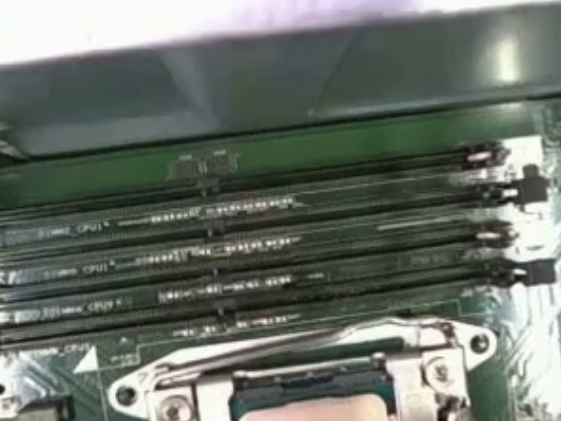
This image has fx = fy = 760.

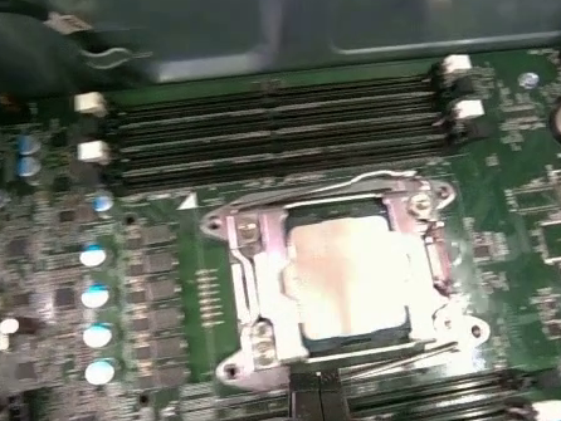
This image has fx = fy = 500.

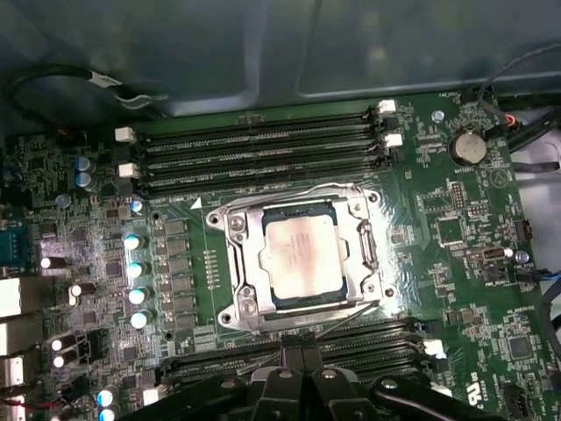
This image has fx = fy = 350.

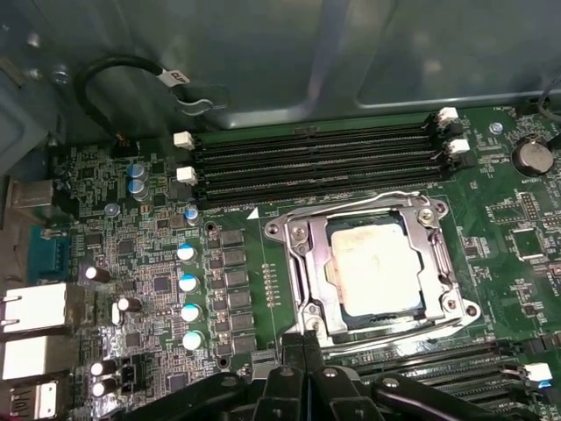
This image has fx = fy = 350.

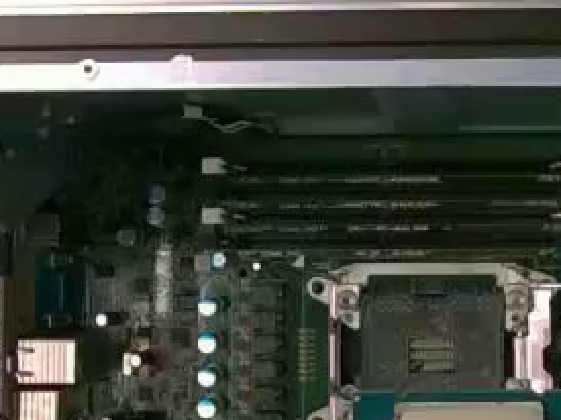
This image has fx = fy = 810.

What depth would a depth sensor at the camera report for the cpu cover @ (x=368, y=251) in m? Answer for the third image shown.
0.20
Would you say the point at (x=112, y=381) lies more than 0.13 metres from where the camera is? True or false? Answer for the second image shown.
True.
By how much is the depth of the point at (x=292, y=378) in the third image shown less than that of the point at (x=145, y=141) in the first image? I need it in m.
0.09
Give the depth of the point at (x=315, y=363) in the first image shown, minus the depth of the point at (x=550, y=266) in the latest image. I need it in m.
-0.13
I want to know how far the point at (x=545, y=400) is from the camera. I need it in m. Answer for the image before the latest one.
0.15
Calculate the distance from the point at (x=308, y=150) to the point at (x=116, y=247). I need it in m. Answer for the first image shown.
0.06
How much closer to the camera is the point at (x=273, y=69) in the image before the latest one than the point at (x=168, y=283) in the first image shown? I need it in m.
0.03
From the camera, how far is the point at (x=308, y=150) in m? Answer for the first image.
0.20
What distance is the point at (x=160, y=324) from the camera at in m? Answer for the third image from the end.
0.19
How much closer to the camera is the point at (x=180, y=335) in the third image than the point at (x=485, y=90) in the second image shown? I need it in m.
0.03
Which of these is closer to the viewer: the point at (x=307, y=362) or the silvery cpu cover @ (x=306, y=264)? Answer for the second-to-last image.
point at (x=307, y=362)
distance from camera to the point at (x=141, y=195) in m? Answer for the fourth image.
0.18
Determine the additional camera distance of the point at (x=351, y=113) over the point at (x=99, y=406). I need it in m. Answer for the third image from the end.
0.03
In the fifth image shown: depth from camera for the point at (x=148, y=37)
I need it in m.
0.20
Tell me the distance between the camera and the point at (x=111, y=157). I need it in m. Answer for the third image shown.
0.20
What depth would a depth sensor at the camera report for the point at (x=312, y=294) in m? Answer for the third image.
0.19
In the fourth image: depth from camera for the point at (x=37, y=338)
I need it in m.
0.13
